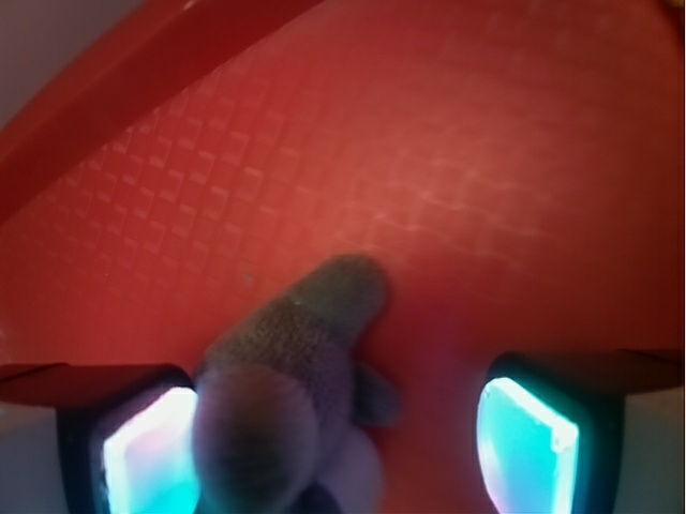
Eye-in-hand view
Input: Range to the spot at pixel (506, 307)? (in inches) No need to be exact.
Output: 4 inches
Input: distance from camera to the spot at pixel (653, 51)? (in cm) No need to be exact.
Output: 8 centimeters
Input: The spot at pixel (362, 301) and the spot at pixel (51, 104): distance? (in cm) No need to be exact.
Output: 12 centimeters
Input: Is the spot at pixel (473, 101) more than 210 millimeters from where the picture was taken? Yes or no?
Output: no
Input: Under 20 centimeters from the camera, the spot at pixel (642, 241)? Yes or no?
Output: yes
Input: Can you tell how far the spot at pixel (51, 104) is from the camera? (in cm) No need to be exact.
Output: 11 centimeters
